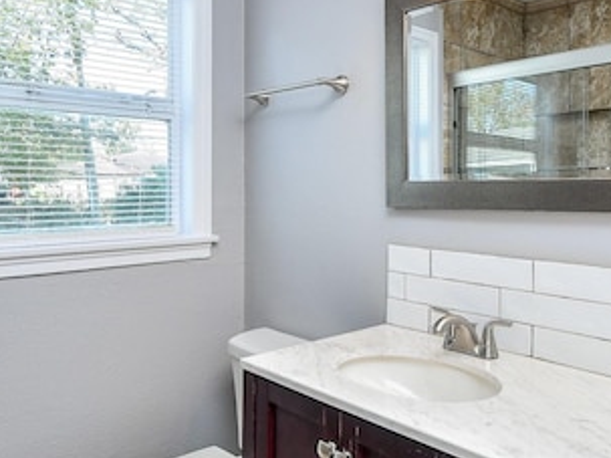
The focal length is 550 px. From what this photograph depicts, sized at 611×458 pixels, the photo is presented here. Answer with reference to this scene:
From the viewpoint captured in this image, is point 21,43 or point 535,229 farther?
point 21,43

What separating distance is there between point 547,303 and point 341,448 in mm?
525

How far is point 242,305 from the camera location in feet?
7.20

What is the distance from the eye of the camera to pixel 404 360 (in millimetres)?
1311

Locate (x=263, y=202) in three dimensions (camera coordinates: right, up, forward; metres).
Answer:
(-0.14, 0.10, 2.07)

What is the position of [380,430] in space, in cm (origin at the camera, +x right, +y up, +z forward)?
(14, -34, 98)

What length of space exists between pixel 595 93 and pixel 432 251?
58cm

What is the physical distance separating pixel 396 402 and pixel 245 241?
1.27 m

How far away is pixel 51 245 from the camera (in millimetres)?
1812

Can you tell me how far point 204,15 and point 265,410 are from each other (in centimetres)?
140

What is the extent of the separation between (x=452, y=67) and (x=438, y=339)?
0.70 meters

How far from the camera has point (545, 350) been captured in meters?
1.17

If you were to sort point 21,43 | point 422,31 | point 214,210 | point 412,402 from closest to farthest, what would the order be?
point 412,402, point 422,31, point 21,43, point 214,210

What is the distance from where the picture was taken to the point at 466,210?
136cm

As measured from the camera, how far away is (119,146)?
6.41 feet

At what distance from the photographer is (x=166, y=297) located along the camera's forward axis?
79.7 inches

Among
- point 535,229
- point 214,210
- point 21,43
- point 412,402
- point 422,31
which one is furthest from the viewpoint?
point 214,210

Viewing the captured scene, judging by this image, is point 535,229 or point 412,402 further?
point 535,229

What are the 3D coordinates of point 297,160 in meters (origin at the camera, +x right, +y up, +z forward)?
(-0.01, 0.23, 1.89)

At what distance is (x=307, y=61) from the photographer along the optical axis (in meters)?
1.82

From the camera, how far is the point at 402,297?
60.1 inches

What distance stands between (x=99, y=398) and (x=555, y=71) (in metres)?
1.65

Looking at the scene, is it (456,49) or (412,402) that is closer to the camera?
(412,402)
